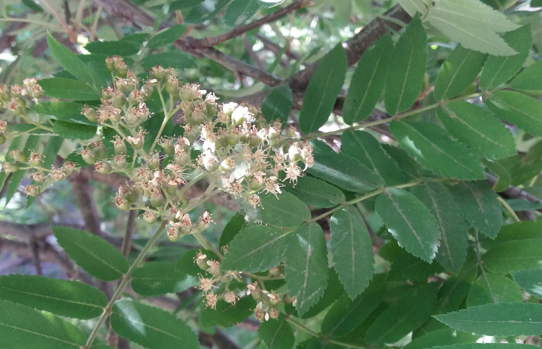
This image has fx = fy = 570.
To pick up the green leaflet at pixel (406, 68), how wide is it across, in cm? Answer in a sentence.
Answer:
It's about 1.8cm across.
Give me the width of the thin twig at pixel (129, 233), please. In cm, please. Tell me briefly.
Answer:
Looks like 0.6cm.
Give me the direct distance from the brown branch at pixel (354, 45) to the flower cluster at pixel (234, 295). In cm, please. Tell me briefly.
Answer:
Somewhere around 17.6cm.
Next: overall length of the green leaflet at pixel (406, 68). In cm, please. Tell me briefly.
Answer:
Looks like 5.1cm.
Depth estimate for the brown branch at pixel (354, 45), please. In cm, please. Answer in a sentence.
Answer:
It's roughly 34.9cm from the lens.
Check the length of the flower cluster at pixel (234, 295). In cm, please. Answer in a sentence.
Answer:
That's around 5.1cm.
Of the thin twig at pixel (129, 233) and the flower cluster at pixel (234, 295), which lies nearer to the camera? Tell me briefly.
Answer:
Should be the flower cluster.
